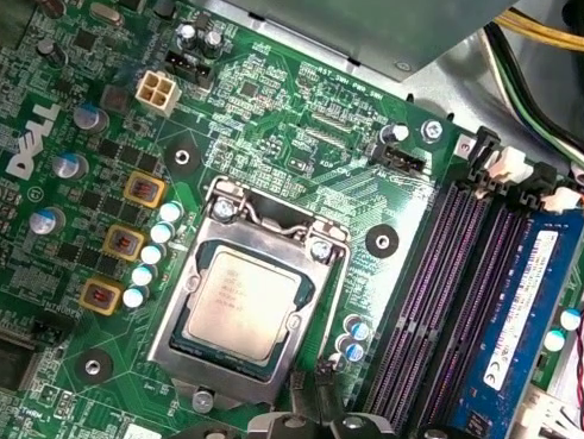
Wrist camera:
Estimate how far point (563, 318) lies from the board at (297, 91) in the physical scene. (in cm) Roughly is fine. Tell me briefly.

Straight-line distance, the board at (297, 91) to point (563, 318): 12 cm.

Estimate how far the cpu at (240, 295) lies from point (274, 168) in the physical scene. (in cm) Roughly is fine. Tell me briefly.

Straight-line distance, point (274, 168) to the cpu at (240, 295): 4 cm.

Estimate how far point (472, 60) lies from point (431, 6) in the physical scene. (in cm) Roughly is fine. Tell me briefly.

Straight-line distance, point (431, 6) to point (472, 60): 7 cm.

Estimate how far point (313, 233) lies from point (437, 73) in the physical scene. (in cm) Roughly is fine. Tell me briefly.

Straight-line distance, point (437, 73) to point (313, 233): 8 cm.

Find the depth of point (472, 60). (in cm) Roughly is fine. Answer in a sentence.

From where the picture was taken, point (472, 60) is about 18 cm away.

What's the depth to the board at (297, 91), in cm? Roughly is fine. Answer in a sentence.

From the viewpoint of this photo, the board at (297, 91) is 16 cm away.

